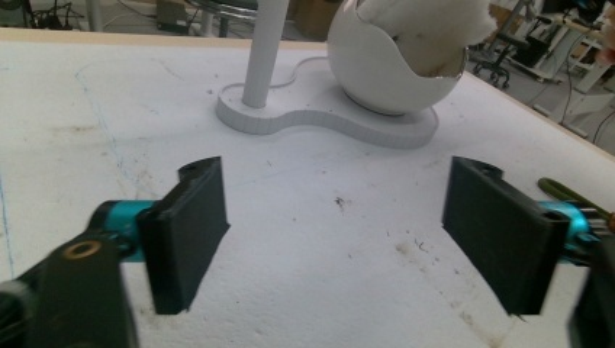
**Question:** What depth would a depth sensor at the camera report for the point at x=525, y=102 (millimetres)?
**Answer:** approximately 2888mm

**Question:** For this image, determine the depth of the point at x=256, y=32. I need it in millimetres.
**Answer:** approximately 225mm

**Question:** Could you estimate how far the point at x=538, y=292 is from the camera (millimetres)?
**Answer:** approximately 70mm

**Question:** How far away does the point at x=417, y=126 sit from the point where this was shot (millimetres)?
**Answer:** approximately 322mm

